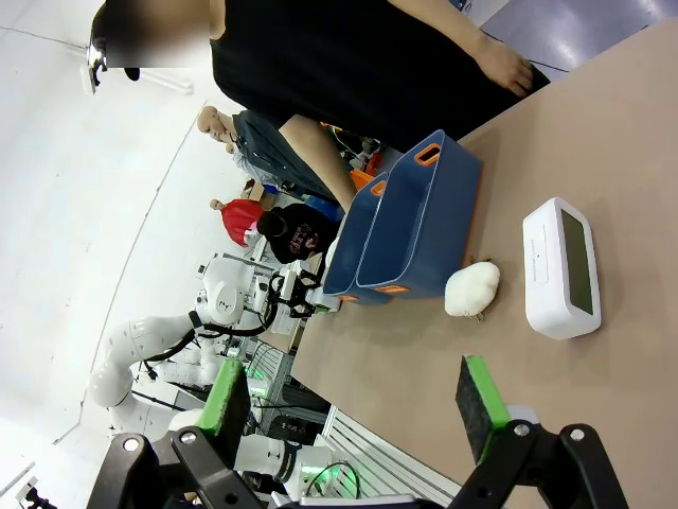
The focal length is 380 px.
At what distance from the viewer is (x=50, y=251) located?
12.470ft

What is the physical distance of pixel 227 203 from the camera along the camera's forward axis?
4.956 metres

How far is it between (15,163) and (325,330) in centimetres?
506.3

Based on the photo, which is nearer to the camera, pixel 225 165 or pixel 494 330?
pixel 494 330

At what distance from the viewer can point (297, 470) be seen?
0.951 m

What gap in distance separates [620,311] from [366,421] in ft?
1.636

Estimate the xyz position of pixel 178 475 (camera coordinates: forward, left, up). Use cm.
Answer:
(8.8, 4.4, -5.9)

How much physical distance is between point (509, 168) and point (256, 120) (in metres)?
1.785

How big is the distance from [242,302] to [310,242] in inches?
77.35

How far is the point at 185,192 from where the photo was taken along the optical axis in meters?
4.692

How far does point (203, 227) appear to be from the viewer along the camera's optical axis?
480.3 cm

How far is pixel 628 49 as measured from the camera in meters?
0.349

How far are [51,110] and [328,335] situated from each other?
522.6 centimetres

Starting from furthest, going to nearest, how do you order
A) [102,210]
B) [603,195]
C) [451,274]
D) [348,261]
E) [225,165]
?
[225,165] → [102,210] → [348,261] → [451,274] → [603,195]

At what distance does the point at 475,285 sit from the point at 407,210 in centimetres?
32.9

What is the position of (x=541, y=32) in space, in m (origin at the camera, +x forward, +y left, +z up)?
(1.909, -1.288, 1.464)

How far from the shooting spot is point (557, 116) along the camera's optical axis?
0.469m

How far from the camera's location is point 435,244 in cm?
55.4

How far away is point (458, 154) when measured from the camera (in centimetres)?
59.5

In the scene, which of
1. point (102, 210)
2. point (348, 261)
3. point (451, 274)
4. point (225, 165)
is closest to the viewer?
point (451, 274)

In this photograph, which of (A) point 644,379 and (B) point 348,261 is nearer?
(A) point 644,379

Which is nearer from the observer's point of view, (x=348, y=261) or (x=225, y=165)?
(x=348, y=261)

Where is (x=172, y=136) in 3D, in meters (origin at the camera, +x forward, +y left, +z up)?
(4.622, 2.241, 1.676)
